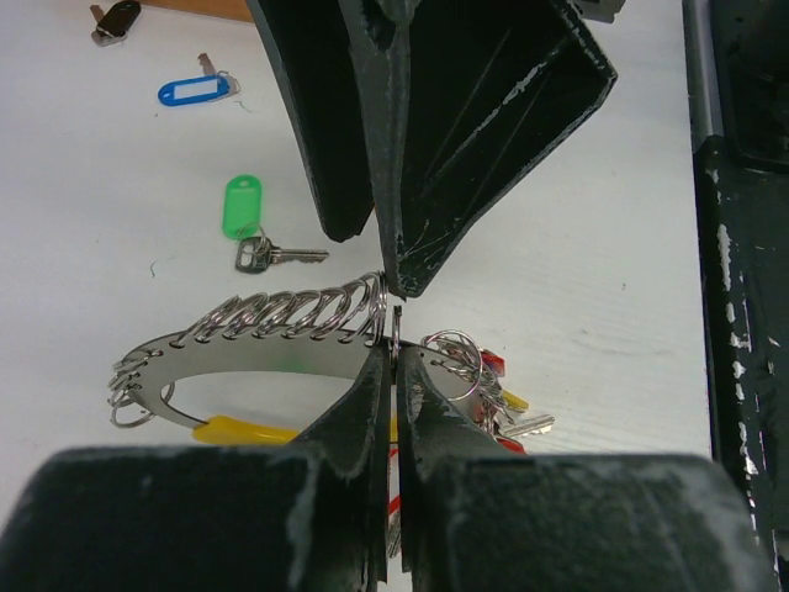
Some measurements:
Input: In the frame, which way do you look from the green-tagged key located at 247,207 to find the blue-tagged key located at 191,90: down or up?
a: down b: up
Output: b: up
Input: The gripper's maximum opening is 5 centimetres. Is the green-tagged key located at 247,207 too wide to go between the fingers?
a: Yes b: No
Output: b: No
